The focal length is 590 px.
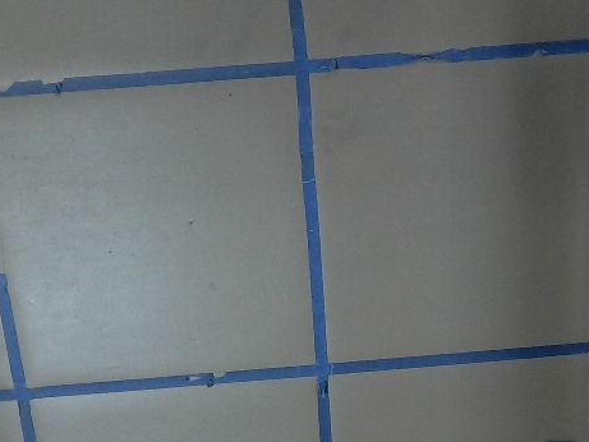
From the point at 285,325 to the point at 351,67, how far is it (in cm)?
20.6

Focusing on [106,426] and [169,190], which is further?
[106,426]

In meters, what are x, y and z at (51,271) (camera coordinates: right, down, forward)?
(-0.189, 0.039, 0.468)

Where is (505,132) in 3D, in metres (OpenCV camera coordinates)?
(0.161, -0.068, 0.451)

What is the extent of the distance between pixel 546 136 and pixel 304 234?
0.655 feet

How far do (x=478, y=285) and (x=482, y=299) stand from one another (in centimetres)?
1.2

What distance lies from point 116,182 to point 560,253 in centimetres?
35.0

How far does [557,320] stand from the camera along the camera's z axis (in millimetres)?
475

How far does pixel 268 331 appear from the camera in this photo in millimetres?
476

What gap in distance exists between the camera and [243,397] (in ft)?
1.593

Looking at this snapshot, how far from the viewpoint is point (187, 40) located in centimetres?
44.1

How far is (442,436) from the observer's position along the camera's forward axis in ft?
1.611

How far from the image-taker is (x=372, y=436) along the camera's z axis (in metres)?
0.491

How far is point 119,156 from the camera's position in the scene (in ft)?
1.490

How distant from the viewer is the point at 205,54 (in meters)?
0.442

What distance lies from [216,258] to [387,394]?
0.590 ft

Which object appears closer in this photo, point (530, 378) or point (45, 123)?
point (45, 123)

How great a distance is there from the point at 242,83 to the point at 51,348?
0.258 m

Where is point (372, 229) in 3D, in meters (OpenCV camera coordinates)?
(0.061, 0.007, 0.463)

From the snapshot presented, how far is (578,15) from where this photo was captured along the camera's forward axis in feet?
1.434

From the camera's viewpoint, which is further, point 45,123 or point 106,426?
point 106,426
